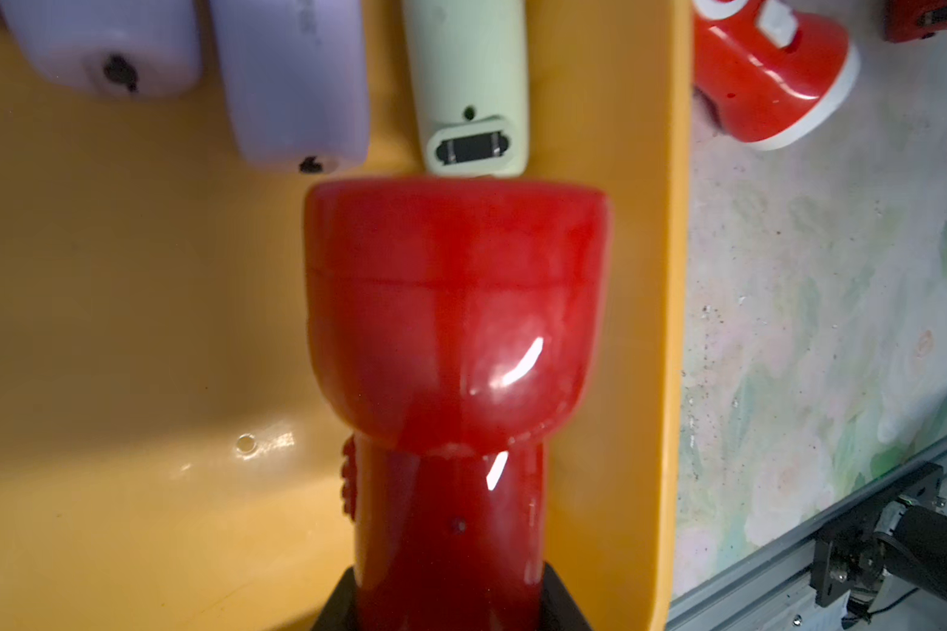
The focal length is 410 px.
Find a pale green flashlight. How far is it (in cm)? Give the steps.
Location: (468, 61)
Endpoints: (409, 64), (527, 57)
Apparent size = √((527 - 409)² + (64 - 57)²) = 118 px
Actual size ≈ 3.5 cm
Depth = focal length × actual size / apparent size = 410 × 3.5 / 118 = 12.2 cm
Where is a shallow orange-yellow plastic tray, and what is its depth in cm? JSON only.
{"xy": [669, 274], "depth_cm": 11.3}
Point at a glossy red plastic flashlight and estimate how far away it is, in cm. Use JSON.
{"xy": [457, 326], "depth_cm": 5.3}
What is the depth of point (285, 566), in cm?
15.4
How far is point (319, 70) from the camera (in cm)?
9.8
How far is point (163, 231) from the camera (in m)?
0.121
